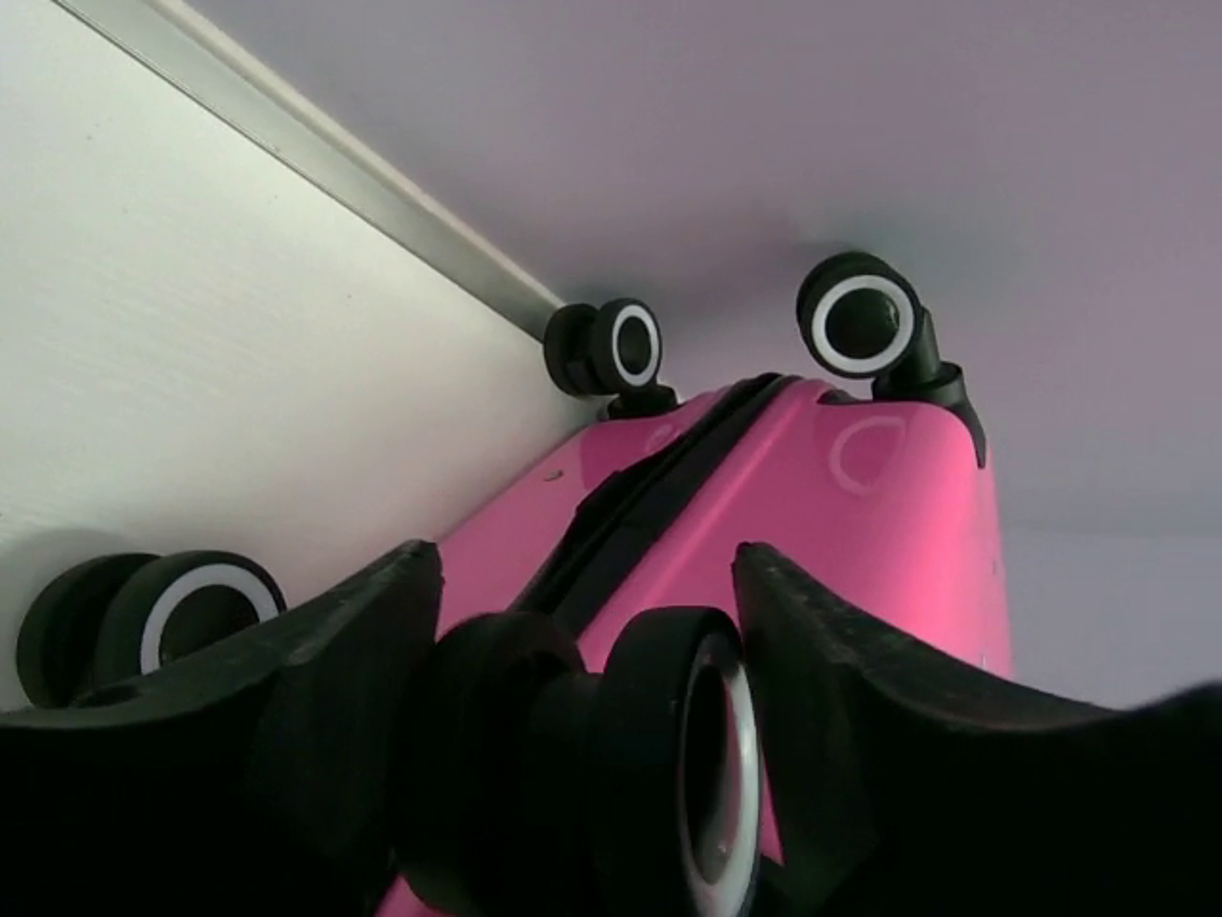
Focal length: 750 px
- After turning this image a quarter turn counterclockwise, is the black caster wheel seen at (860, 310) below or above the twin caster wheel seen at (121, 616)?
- Above.
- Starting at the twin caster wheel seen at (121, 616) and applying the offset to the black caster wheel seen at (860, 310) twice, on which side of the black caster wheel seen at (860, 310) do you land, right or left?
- Right.
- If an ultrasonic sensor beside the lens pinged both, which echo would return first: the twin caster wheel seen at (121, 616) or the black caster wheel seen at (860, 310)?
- The twin caster wheel.
